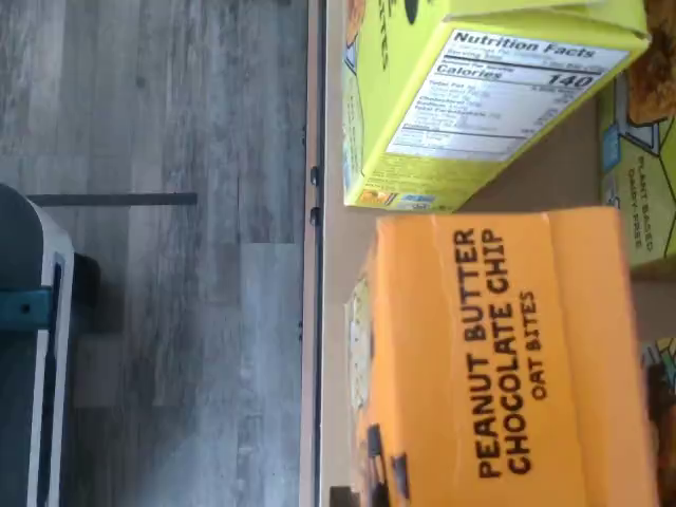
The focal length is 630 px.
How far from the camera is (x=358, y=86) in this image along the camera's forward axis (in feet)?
0.77

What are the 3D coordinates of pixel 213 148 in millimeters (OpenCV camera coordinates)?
(-215, -189, 1031)

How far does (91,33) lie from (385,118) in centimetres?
102.2

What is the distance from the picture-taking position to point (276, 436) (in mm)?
952

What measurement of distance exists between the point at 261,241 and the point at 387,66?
0.83 m

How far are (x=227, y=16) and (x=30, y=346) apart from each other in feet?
2.22

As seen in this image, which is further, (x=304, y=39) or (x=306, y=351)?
(x=304, y=39)

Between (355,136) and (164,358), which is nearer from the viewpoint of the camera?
(355,136)

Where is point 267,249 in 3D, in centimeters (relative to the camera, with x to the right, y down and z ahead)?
(-12.6, -2.4, 100.7)

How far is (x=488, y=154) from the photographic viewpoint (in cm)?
20.7

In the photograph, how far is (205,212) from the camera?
3.313 ft

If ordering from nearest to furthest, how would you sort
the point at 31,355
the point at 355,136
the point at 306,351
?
the point at 355,136 → the point at 31,355 → the point at 306,351

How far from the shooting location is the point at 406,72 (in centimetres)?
16.6

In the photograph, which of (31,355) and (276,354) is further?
(276,354)

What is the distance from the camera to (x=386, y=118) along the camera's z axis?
19.1 cm

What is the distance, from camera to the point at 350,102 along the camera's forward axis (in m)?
0.25

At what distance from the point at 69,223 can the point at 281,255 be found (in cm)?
32.9

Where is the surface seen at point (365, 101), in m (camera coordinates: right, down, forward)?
(0.007, -0.056, 0.220)

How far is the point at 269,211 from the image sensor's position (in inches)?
40.15

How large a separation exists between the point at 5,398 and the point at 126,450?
1.103 feet

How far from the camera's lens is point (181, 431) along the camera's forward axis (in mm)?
942

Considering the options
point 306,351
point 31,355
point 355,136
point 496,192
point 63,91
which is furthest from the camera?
point 63,91

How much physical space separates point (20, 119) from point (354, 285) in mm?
939
